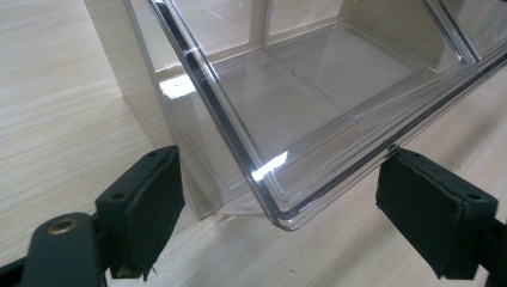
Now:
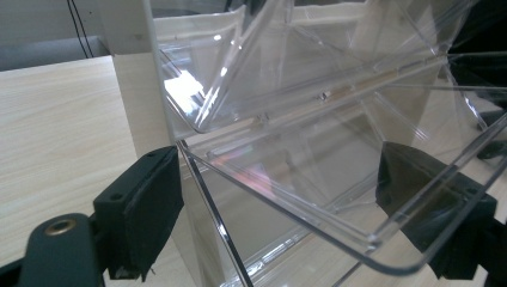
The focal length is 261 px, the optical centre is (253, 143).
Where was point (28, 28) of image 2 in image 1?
out of view
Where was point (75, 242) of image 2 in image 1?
on the gripper
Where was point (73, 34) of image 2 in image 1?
out of view
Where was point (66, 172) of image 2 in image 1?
[32, 91]
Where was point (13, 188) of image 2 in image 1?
out of view
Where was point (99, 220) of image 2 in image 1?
on the gripper
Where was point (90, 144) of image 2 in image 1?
[60, 62]
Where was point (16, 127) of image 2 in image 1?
out of view
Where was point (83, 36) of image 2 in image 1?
out of view
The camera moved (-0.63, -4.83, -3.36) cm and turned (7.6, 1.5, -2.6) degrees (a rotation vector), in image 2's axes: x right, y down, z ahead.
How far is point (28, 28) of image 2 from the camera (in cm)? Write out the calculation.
In image 1: out of view, so can't triangulate
Estimated depth ≈ 118.3 cm
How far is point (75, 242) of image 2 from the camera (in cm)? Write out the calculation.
In image 1: it moves with the camera, so can't triangulate
Estimated depth ≈ 5.4 cm
